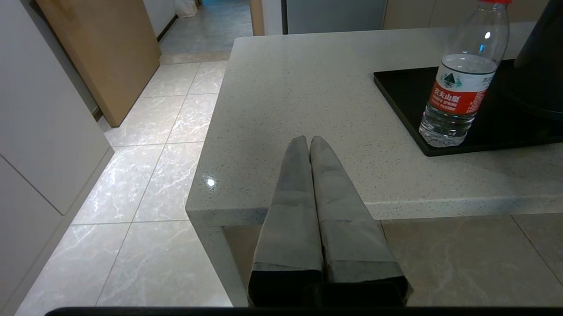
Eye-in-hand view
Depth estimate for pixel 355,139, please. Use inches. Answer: The camera is 18.9 in from pixel 355,139.
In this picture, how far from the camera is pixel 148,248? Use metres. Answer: Somewhere near 1.321 m.
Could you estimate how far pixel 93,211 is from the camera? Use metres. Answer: It's 1.494 m away.
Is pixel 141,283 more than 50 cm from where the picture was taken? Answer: Yes.
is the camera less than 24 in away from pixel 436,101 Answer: Yes.
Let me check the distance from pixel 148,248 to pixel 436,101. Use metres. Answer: Roughly 1.334 m.
